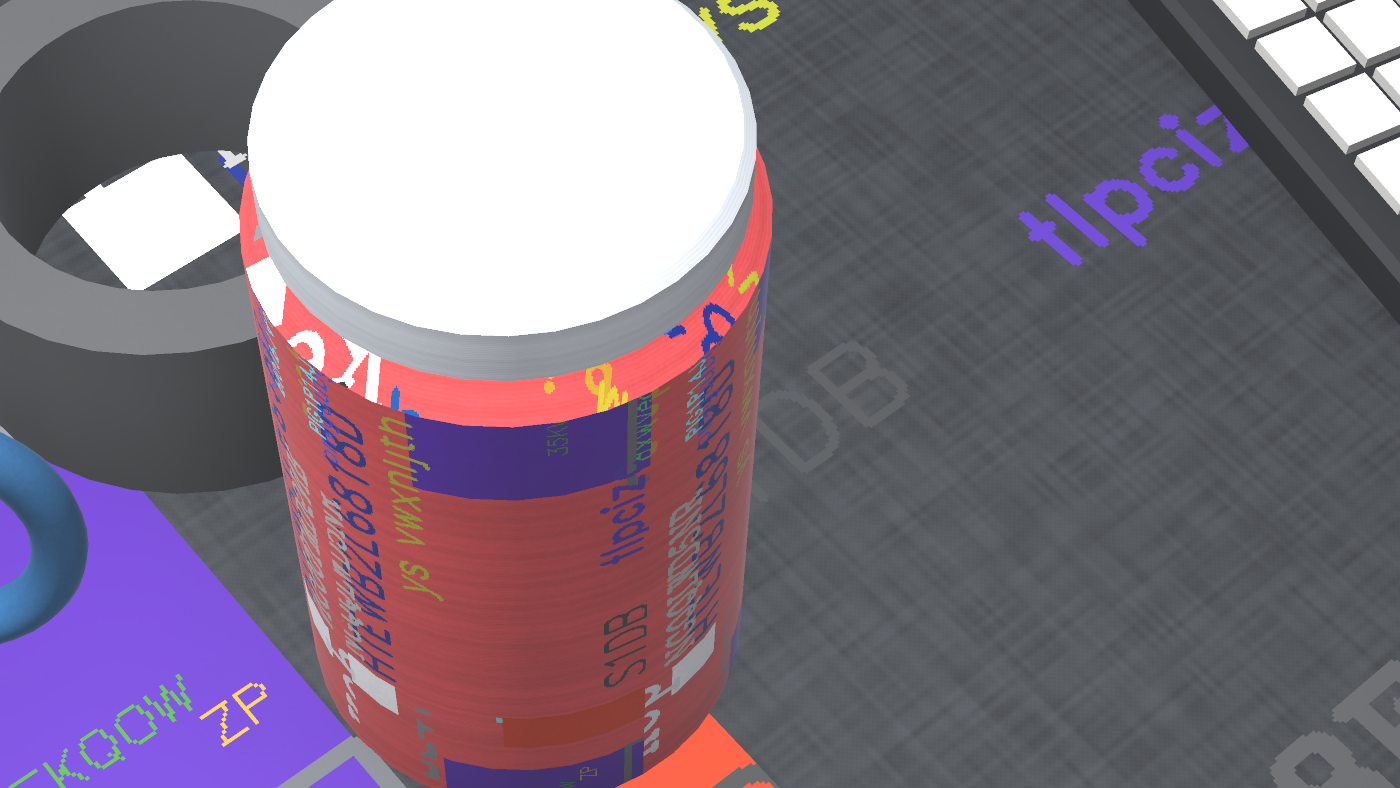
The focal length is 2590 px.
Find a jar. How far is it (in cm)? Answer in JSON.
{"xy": [513, 372], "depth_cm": 37.4}
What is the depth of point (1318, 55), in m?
0.581
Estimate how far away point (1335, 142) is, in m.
0.570
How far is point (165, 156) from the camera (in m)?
0.576
